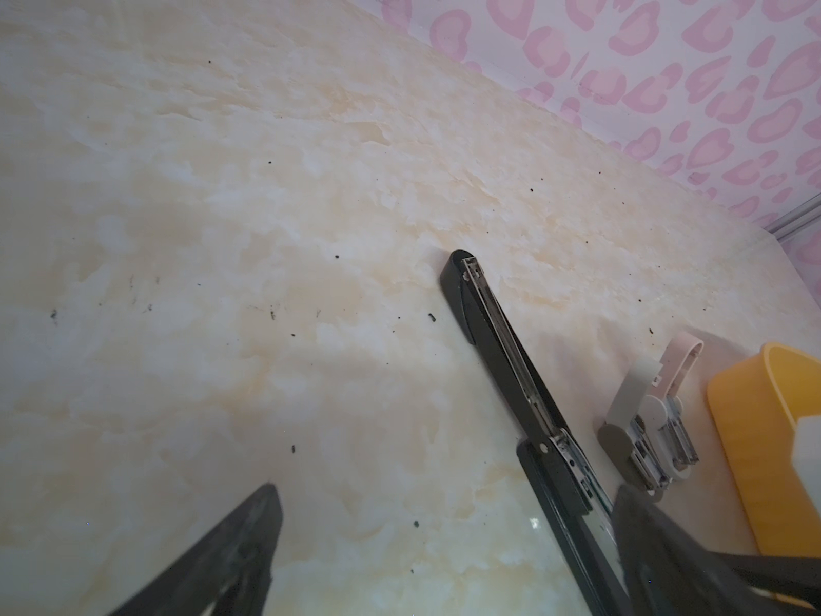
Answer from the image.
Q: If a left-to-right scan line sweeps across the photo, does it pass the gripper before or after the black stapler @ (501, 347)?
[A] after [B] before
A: B
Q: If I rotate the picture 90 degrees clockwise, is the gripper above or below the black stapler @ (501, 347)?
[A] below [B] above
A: B
